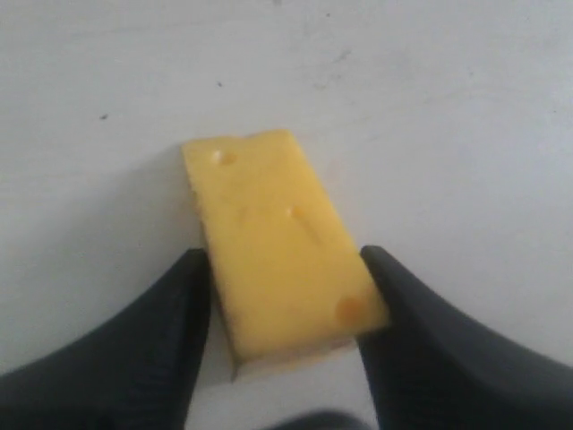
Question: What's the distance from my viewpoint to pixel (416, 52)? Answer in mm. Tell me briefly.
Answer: It's about 157 mm away.

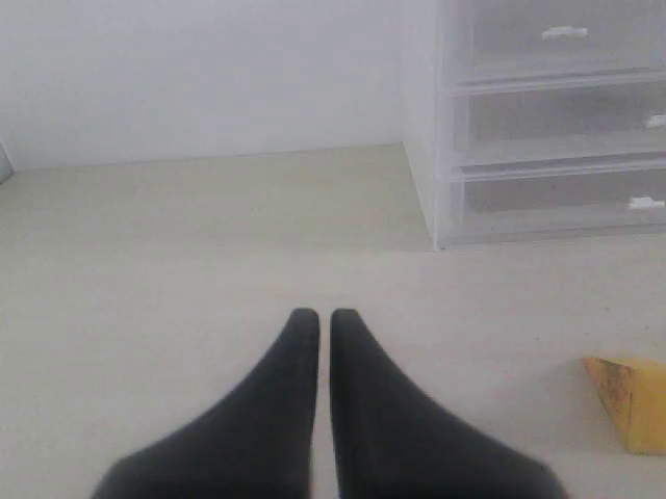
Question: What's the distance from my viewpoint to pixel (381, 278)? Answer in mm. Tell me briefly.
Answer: It's about 423 mm away.

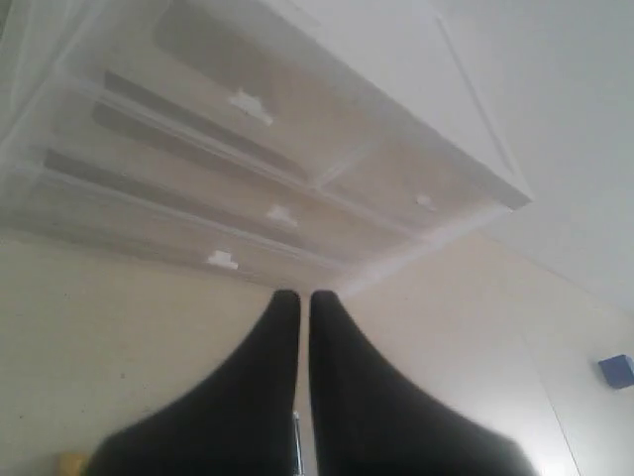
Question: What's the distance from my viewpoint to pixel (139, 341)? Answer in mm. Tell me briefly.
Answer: It's about 353 mm away.

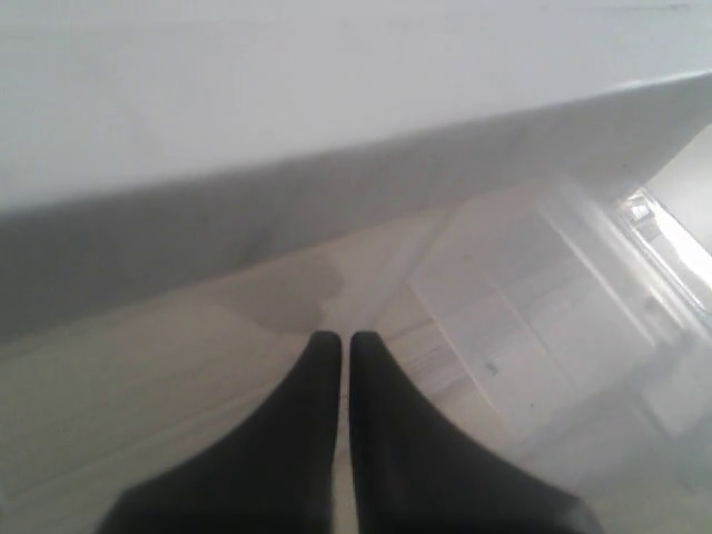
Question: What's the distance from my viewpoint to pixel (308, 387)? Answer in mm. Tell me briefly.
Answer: It's about 88 mm away.

